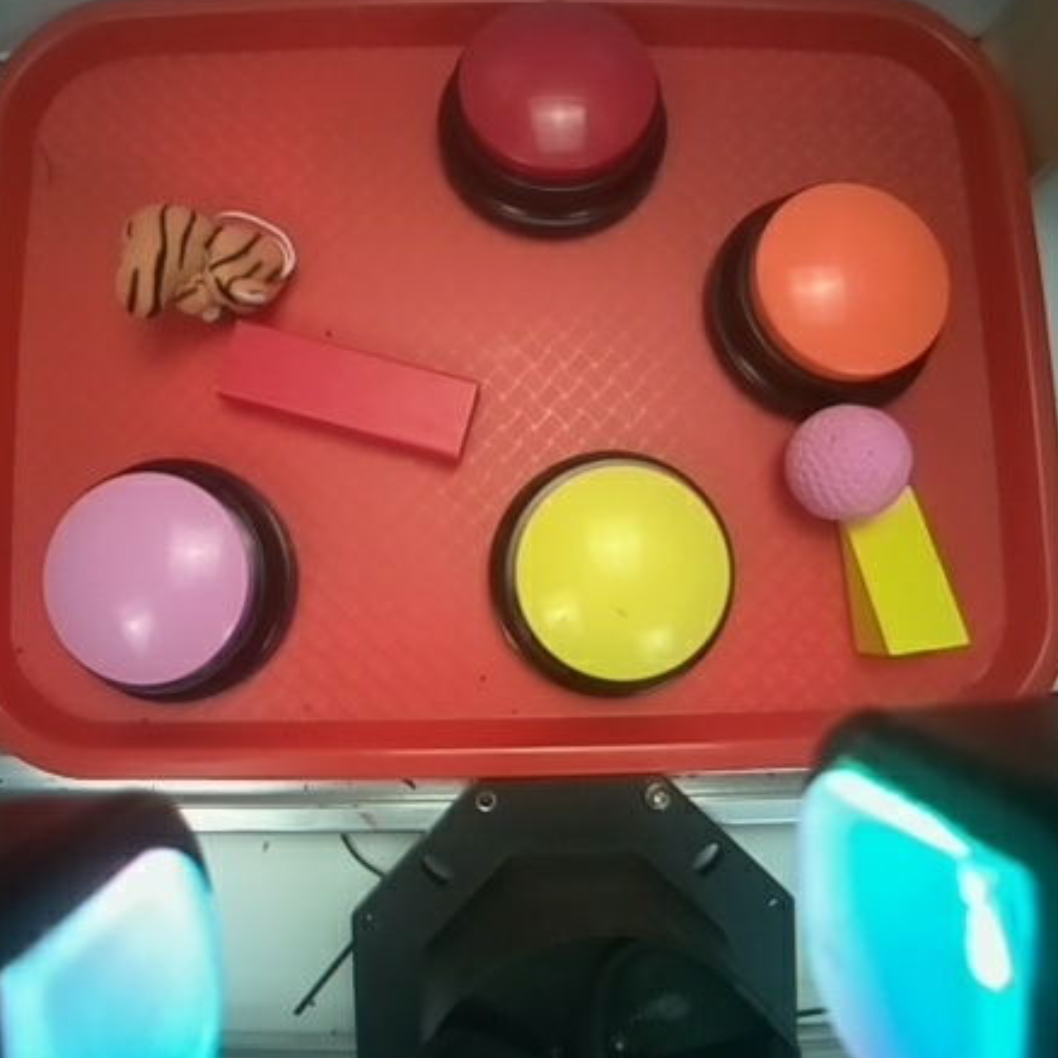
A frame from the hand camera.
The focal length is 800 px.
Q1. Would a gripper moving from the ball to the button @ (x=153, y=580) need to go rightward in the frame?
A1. No

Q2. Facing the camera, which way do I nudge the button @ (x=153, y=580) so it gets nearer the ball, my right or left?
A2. Left

